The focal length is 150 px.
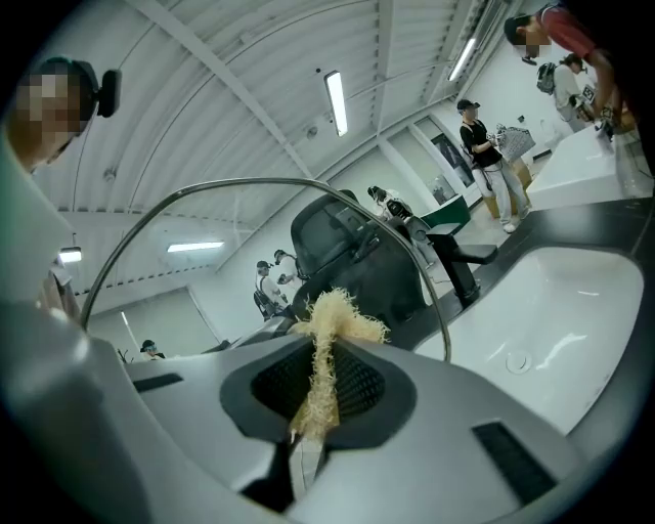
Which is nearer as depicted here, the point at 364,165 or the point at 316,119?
the point at 316,119

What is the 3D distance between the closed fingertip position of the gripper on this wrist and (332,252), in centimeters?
32.8

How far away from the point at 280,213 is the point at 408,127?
3930mm

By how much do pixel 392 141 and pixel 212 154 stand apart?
3797 mm

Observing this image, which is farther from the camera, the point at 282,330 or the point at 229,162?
the point at 229,162

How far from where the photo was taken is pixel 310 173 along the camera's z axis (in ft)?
9.962

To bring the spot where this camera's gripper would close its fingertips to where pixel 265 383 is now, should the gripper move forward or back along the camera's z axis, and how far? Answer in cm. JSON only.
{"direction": "back", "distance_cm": 4.9}

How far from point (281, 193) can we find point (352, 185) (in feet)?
5.455

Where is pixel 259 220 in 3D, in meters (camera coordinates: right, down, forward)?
(-1.652, -0.919, 3.600)

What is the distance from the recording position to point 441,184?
3.030 m

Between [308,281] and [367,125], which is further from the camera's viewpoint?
[367,125]

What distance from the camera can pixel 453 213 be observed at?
2423mm

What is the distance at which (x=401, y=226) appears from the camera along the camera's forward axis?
1.761ft

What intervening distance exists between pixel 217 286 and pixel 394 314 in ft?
15.812

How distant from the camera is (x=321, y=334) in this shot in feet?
0.333

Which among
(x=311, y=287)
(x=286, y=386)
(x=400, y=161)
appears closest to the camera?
(x=286, y=386)

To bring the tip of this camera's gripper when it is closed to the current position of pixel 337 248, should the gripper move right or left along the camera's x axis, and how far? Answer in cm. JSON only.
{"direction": "right", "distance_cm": 3.8}

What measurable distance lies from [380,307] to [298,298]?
0.310 m

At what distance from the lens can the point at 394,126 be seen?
2.922 m

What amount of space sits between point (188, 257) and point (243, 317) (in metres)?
2.183

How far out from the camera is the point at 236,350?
6.8 cm

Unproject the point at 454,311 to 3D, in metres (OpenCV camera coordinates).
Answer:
(0.297, 0.125, 0.284)

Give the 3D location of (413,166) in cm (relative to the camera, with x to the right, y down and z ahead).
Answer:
(210.3, -218.7, 308.8)

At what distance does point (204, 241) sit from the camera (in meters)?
2.302

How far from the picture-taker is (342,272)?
0.428 m

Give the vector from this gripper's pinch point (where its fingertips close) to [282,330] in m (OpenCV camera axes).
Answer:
(-0.027, 0.004, 0.005)

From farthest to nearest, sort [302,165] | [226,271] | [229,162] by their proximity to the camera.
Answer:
[226,271] → [302,165] → [229,162]
